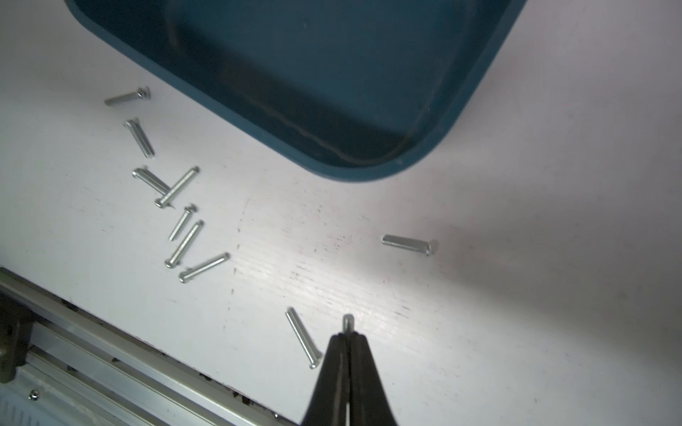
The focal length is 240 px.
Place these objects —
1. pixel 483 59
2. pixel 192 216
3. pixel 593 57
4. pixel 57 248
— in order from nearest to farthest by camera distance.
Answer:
pixel 483 59 < pixel 593 57 < pixel 192 216 < pixel 57 248

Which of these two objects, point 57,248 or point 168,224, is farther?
point 57,248

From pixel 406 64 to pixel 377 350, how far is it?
0.625 ft

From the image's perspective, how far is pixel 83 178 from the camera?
220mm

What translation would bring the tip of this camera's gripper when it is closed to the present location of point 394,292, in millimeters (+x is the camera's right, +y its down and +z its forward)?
(37, 4, 76)

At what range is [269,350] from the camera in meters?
0.191

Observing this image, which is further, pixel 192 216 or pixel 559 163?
pixel 192 216

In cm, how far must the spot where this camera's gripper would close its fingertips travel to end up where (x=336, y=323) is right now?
8.9

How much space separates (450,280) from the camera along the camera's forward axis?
0.164 meters

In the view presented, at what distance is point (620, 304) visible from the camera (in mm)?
147

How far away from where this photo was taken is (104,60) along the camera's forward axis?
21.3 centimetres

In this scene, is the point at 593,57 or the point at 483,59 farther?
the point at 593,57

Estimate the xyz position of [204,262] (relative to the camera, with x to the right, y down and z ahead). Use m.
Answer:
(-0.114, 0.040, 0.199)

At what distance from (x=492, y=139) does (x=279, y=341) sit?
206mm

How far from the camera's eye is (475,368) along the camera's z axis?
0.163 meters

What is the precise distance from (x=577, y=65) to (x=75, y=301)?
436 millimetres

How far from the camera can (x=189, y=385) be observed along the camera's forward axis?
8.09 inches

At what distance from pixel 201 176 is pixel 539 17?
0.260 m

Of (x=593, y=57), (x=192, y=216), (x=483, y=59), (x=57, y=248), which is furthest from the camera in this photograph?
(x=57, y=248)

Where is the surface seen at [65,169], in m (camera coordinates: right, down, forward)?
(-0.259, -0.037, 0.224)

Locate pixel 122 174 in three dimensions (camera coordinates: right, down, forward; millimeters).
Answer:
(-195, -31, 212)

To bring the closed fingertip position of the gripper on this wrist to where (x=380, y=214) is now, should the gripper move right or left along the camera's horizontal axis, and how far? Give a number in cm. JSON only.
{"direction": "right", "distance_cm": 2.8}

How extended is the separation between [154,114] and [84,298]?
0.572 feet

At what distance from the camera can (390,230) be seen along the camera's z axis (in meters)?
0.171

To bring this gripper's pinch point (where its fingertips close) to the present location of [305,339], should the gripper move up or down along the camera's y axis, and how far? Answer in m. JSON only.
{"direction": "down", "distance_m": 0.040}

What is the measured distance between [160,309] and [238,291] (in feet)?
0.257

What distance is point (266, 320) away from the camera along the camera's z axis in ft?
0.624
